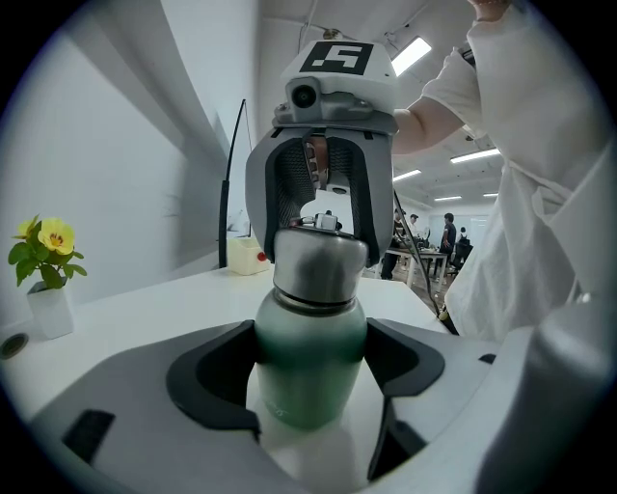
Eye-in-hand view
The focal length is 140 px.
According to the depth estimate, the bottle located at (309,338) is 7.2 centimeters from the camera.
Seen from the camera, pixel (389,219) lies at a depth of 7.9 centimeters.
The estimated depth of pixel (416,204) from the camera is 498.3 centimeters.
